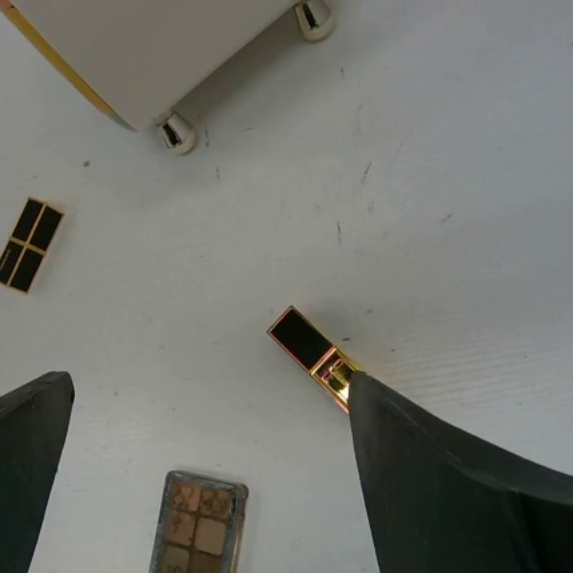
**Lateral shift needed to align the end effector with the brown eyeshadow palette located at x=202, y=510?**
1.2cm to the left.

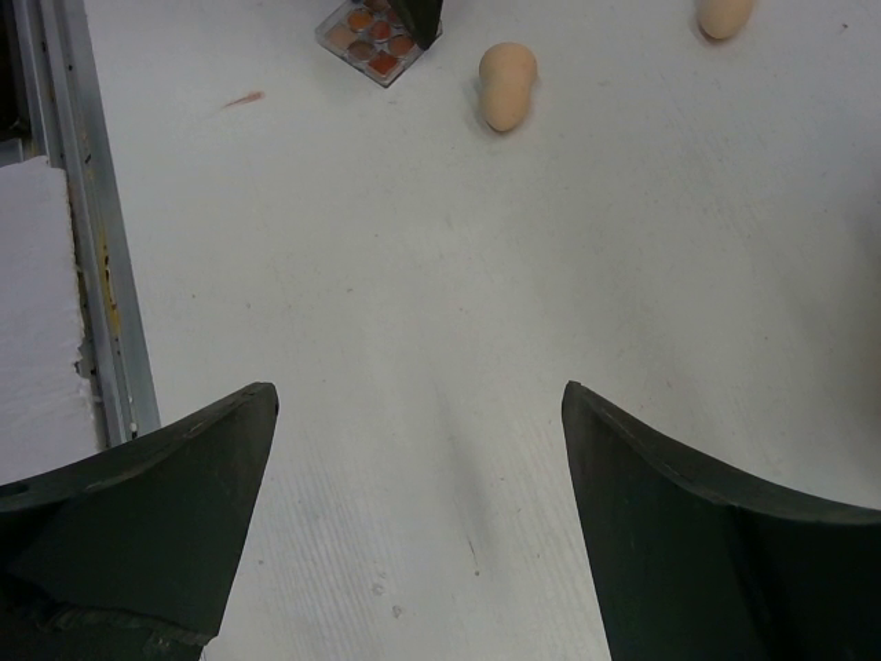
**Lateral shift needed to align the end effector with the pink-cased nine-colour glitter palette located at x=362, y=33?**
5.4cm to the left.

